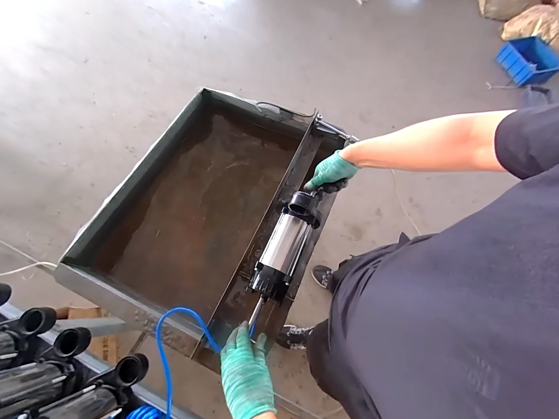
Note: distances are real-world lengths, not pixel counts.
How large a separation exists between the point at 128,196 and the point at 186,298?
0.351m

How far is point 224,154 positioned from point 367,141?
1.730 feet

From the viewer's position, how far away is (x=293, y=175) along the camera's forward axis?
2.343 ft

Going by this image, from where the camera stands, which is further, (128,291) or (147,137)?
(147,137)

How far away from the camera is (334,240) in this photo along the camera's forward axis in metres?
1.476

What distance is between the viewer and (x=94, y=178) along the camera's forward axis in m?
1.632

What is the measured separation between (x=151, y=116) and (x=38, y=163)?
2.672 feet

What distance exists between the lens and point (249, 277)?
59.8 centimetres

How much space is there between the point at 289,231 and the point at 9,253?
1.706 meters

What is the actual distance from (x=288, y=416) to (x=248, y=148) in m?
1.299

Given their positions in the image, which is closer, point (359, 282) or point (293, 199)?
point (359, 282)

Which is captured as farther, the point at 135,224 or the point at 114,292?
the point at 135,224

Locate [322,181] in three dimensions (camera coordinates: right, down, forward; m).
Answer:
(0.106, -0.070, 0.587)

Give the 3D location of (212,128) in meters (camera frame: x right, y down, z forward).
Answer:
(-0.250, -0.306, 0.890)

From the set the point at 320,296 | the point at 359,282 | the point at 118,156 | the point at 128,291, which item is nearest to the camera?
the point at 359,282

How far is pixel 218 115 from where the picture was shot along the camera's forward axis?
37.79 inches

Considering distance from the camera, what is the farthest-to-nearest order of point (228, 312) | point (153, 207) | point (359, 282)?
point (153, 207)
point (228, 312)
point (359, 282)

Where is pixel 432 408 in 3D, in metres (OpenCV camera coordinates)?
(0.128, 0.166, 0.197)

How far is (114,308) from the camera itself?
0.563 meters

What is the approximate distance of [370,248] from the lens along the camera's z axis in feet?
4.802

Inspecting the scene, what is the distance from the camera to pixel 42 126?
180.3cm

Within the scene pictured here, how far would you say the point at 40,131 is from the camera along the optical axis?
5.830 ft

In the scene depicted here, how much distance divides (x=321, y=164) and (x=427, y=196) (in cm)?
126.6
